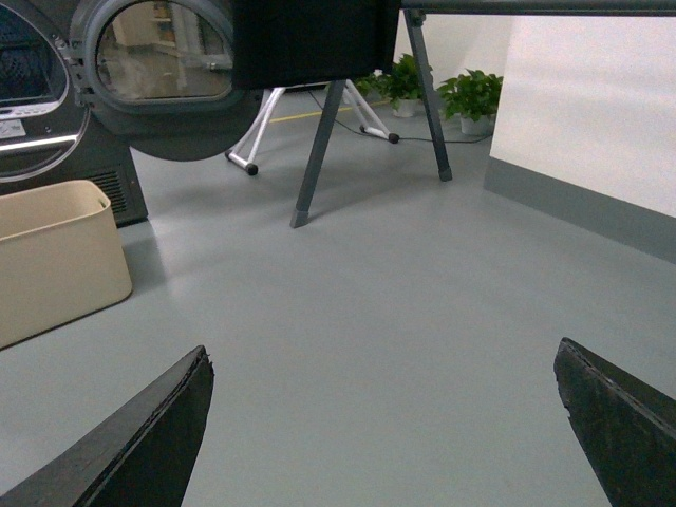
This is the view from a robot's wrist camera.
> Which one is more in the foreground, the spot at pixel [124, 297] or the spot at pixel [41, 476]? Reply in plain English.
Of the spot at pixel [124, 297] and the spot at pixel [41, 476], the one in front from the camera's view is the spot at pixel [41, 476].
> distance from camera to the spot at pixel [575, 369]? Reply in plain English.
From the viewpoint of this photo, the spot at pixel [575, 369] is 9 centimeters away.
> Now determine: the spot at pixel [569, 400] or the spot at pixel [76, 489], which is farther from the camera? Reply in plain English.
Of the spot at pixel [569, 400] and the spot at pixel [76, 489], the more distant from the viewpoint is the spot at pixel [569, 400].
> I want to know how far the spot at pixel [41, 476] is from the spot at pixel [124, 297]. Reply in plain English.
The 3D distance between the spot at pixel [41, 476] and the spot at pixel [124, 297] comes to 106 centimeters.
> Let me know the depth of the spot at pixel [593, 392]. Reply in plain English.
Looking through the camera, the spot at pixel [593, 392] is about 9 centimeters away.
